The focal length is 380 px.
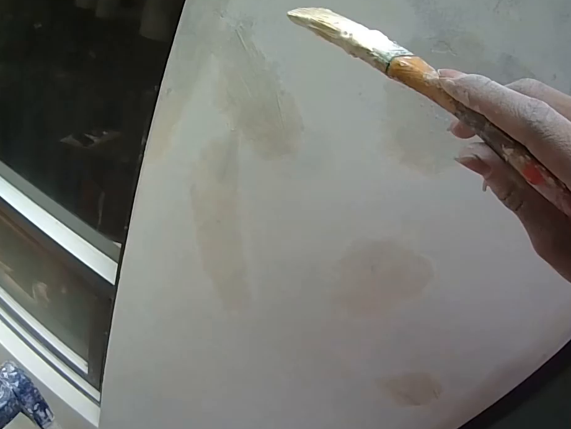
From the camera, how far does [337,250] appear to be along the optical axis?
33.6cm

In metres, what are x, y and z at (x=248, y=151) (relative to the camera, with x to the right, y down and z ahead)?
(-0.031, -0.054, 0.328)

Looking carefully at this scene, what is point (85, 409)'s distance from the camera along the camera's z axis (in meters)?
0.768

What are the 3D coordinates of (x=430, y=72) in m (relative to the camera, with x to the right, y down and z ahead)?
(0.070, -0.066, 0.161)

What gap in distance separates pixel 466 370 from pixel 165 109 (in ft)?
1.292

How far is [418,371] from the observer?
355mm

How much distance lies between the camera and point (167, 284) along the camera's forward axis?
1.421 feet

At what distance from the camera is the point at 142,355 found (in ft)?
1.731

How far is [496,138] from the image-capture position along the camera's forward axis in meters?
0.140

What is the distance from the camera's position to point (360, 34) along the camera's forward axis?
179 mm

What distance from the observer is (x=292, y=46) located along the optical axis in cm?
27.8

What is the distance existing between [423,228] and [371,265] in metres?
0.059

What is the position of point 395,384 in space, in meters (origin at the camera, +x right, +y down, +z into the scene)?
(0.125, 0.177, 0.370)

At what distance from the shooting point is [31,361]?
79.9 cm
